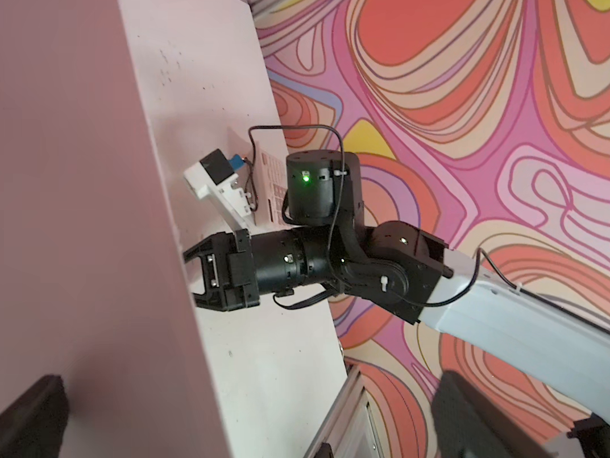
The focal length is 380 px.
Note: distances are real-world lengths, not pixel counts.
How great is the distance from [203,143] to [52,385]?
0.45 metres

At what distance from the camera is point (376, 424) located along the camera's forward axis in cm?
84.6

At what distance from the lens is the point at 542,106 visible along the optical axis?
63.7 cm

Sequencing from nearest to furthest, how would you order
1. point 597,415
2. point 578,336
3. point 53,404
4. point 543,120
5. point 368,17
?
point 53,404 < point 578,336 < point 597,415 < point 543,120 < point 368,17

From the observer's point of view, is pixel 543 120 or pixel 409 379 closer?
pixel 543 120

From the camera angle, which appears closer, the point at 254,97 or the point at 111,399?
the point at 111,399

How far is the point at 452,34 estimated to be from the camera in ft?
2.17

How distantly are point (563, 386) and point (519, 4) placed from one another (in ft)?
1.73

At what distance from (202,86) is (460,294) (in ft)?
1.33

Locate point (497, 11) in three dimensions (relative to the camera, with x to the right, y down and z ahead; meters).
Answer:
(0.301, -0.328, 0.632)

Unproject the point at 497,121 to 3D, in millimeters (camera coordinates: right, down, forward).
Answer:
(304, -167, 662)

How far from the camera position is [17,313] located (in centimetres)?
9.7

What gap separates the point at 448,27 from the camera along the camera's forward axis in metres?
0.66

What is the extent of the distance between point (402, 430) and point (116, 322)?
842 mm

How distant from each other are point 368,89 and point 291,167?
433 mm

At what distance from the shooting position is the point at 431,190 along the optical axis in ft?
2.36

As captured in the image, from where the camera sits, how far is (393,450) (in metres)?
0.84

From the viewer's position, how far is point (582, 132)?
629 millimetres

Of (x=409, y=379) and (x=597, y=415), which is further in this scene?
(x=409, y=379)

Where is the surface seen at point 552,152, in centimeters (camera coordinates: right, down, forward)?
(37.2, -11.5, 64.6)

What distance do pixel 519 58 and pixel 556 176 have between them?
179mm

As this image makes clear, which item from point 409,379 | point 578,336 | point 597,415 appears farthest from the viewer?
point 409,379

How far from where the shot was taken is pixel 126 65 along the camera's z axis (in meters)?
0.08
